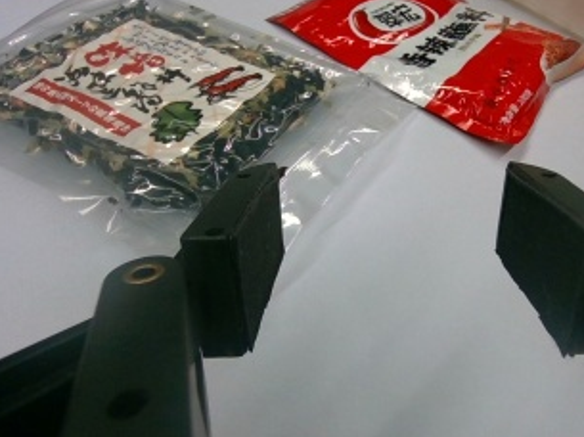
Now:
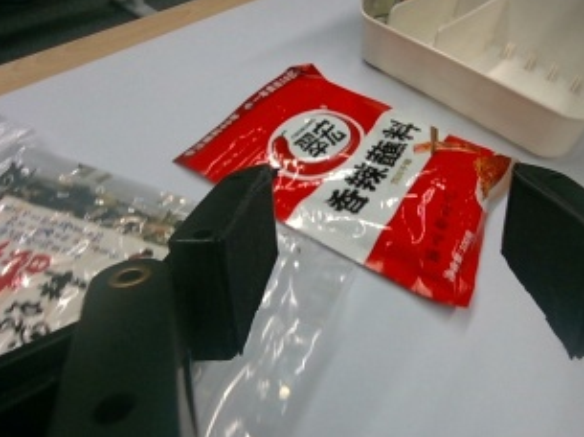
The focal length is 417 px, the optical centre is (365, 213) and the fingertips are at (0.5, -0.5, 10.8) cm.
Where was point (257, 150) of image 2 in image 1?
[340, 17]
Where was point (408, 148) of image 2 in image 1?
[479, 26]
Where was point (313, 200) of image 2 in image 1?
[384, 57]
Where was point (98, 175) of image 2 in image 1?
[205, 14]
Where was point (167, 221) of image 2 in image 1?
[259, 51]
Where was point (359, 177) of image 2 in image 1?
[429, 46]
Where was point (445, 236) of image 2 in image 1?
[504, 91]
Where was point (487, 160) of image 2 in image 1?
[556, 41]
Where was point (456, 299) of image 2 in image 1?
[507, 140]
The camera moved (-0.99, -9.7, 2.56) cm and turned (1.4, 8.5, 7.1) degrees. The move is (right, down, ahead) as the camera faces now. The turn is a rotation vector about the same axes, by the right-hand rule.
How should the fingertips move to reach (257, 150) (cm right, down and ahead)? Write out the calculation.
Match in image 1: (340, 17)
Lens distortion: small
Without the rotation = (340, 17) rotated by (-1.4, -8.5, -7.1) degrees = (254, 33)
Shift in y = 33 - 150 = -117 px
Pixels from centre = 33 - 213 = -180 px
Depth = (focal length * move down - pixels from centre * move ahead) / shift = (417 * (-9.7) - (-180) * 2.56) / (-117) = (-4044.9 - (-460.8)) / (-117) = -3584.1 / (-117) = 30.6 cm
Right of the camera = (x - centre x) * depth / focal length = (257 - 365) * 30.6 / 417 = -7.9 cm
Down from the camera = (y - centre y) * depth / focal length = (150 - 213) * 30.6 / 417 = -4.6 cm
From the fingertips = (right, down, depth) - fingertips = (-7.9, -4.6, 30.6) - (0.5, -0.5, 10.8) = (-8.4, -4.1, 19.8) cm
Would closing now pinch that exact spot? no
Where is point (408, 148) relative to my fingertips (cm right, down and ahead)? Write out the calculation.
Match in image 1: (479, 26)
Lens distortion: small
Without the rotation = (479, 26) rotated by (-1.4, -8.5, -7.1) degrees = (392, 34)
Shift in y = 34 - 148 = -114 px
Pixels from centre = 34 - 213 = -179 px
Depth = (focal length * move down - pixels from centre * move ahead) / shift = (417 * (-9.7) - (-179) * 2.56) / (-114) = (-4044.9 - (-458.24)) / (-114) = -3586.66 / (-114) = 31.5 cm
Right of the camera = (x - centre x) * depth / focal length = (408 - 365) * 31.5 / 417 = 3.2 cm
Down from the camera = (y - centre y) * depth / focal length = (148 - 213) * 31.5 / 417 = -4.9 cm
From the fingertips = (right, down, depth) - fingertips = (3.2, -4.9, 31.5) - (0.5, -0.5, 10.8) = (2.7, -4.4, 20.7) cm
Would closing now pinch that exact spot? no
